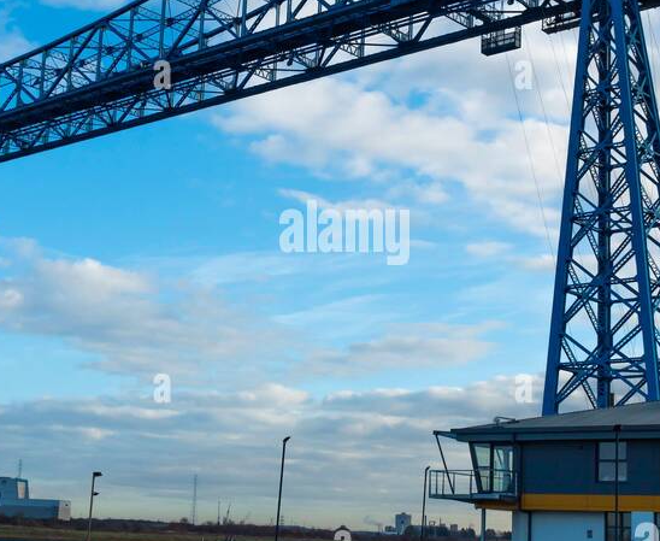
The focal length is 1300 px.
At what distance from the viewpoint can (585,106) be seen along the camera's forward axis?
4634 centimetres

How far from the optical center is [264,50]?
55806 mm

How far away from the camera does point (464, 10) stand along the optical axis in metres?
51.5

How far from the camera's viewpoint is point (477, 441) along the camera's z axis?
4109 cm

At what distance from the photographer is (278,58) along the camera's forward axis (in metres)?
56.7

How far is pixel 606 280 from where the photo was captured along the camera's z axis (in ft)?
143

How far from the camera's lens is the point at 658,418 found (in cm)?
3827

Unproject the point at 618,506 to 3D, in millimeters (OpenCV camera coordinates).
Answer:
(8389, 6862, 37685)

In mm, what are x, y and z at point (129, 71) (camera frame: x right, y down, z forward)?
(-9208, -9131, 60156)

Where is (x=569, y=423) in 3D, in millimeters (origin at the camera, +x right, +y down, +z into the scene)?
(7298, 4667, 39606)

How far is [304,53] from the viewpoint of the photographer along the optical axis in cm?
5625

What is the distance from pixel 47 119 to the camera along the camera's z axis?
212ft
